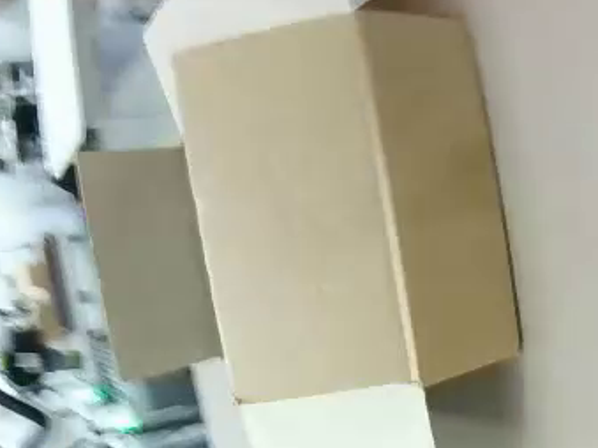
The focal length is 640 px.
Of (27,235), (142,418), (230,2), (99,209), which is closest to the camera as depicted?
(230,2)

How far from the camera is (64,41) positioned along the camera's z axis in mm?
1644

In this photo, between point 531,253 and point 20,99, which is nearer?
point 531,253

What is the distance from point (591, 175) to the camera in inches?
14.63

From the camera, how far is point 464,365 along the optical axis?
1.323ft

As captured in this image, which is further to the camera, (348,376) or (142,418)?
(142,418)

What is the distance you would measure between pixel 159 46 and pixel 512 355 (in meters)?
0.471

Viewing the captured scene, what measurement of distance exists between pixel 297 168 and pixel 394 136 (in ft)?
0.238

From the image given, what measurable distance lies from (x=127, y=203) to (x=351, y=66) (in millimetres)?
337

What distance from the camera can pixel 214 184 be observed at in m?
0.471

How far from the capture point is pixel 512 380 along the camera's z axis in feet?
1.476

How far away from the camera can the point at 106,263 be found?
2.053 ft

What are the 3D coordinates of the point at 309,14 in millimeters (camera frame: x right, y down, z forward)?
(7, -149, 436)

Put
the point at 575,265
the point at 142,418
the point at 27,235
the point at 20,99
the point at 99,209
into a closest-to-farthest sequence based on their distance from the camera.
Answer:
the point at 575,265, the point at 99,209, the point at 142,418, the point at 20,99, the point at 27,235

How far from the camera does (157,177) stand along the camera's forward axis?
664mm

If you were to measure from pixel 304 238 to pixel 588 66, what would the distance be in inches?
8.64

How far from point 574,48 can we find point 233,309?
0.306 m

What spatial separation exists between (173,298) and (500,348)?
1.184ft

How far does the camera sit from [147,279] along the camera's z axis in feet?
2.119

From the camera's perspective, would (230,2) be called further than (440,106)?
Yes

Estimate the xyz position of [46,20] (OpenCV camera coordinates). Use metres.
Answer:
(-0.797, -0.670, 1.866)

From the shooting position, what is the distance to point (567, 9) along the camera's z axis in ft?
1.212

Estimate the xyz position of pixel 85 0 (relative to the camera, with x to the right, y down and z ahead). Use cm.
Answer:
(-58.1, -62.8, 162.3)
